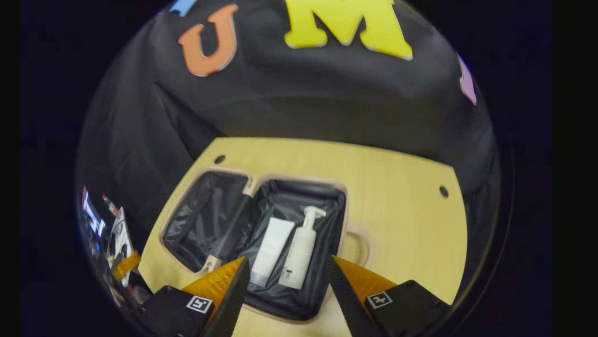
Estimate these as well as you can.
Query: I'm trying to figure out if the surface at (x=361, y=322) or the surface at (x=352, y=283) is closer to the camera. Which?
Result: the surface at (x=361, y=322)
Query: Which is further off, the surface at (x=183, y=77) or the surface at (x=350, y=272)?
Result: the surface at (x=183, y=77)
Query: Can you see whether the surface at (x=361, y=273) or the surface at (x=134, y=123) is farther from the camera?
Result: the surface at (x=134, y=123)
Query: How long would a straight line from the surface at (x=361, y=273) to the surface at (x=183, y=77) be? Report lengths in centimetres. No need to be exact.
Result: about 76 cm
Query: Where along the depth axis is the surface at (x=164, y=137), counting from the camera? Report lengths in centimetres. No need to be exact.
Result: about 63 cm
